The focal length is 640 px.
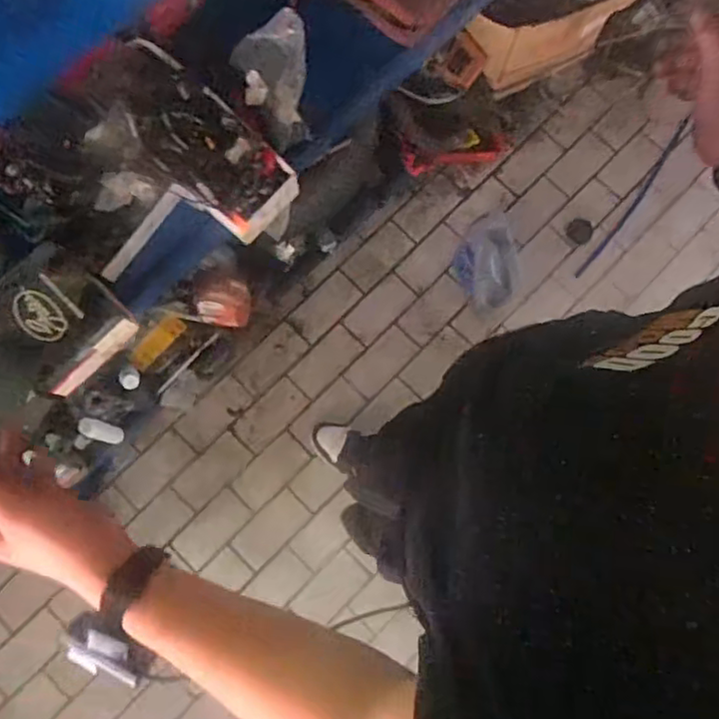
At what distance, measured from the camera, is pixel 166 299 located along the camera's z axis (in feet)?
4.67

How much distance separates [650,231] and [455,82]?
74.2cm

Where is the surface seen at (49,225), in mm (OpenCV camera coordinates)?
(-461, -200, 949)

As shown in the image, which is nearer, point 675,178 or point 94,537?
point 94,537

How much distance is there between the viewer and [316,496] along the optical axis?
1628 mm

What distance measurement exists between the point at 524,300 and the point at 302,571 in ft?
3.07

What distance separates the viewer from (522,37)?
4.873ft

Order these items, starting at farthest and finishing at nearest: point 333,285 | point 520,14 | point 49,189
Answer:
point 333,285 → point 520,14 → point 49,189

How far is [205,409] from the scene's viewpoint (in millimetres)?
1643

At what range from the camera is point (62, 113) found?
979mm

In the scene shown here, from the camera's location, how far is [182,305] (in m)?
1.44

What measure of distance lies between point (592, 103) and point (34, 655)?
6.911 feet

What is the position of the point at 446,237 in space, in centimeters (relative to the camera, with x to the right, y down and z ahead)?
(24.8, -34.7, 181.1)

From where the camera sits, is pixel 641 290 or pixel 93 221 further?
pixel 641 290

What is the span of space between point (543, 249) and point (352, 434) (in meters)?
0.75

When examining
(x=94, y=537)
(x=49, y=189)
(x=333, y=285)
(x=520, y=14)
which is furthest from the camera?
(x=333, y=285)

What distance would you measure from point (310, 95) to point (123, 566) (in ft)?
3.10

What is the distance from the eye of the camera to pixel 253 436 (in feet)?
5.37

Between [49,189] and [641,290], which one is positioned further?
[641,290]

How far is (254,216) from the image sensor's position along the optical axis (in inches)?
38.23

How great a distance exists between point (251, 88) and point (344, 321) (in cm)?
80.9

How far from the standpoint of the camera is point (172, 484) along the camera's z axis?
1.62 meters

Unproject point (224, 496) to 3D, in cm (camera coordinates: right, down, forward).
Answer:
(-34.4, 34.9, 162.3)
